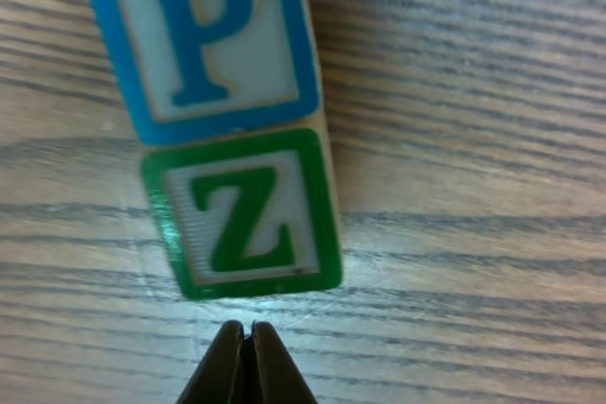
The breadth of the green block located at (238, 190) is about 3 centimetres.
